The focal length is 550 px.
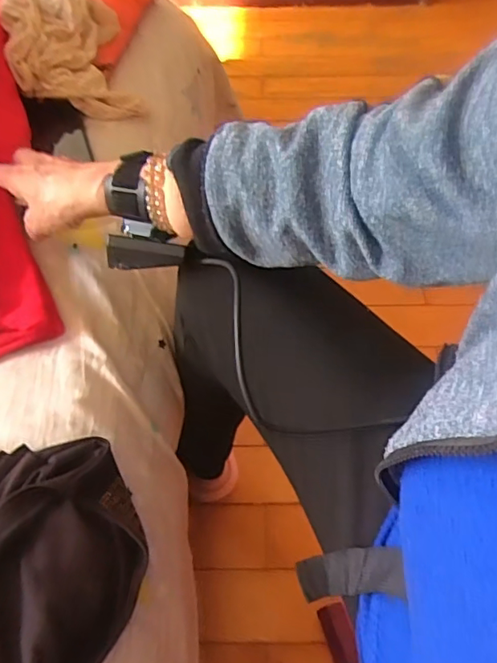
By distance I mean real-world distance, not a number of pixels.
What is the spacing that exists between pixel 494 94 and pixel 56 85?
0.573 meters

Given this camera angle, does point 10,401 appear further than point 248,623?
No

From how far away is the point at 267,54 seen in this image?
1543mm

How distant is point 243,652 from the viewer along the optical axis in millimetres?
706

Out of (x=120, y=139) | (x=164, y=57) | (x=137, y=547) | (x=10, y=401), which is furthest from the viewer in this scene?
(x=164, y=57)

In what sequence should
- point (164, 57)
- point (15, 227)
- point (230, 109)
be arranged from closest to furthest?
point (15, 227), point (164, 57), point (230, 109)

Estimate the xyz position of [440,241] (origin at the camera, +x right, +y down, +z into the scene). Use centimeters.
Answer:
(10.9, -5.1, 31.2)

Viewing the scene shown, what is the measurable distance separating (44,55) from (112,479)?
0.525m

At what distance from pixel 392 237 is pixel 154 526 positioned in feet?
1.047

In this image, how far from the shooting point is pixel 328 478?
42.5cm

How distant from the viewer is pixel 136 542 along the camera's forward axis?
1.358ft

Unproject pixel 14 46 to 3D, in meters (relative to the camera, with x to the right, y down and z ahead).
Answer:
(-0.276, -0.335, 0.652)

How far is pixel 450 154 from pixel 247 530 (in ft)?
2.153

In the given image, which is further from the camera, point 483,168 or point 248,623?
point 248,623

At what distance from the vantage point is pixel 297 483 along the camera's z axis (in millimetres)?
455

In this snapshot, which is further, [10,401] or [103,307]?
[103,307]

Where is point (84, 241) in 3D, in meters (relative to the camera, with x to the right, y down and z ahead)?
(-0.170, -0.094, 0.572)

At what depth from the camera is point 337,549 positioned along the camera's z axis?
41.6 cm

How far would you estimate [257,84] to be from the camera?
4.794 feet

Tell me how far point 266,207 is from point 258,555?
0.568 metres

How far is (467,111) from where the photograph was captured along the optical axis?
0.260m

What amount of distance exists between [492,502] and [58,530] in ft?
1.023

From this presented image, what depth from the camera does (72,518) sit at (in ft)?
1.333
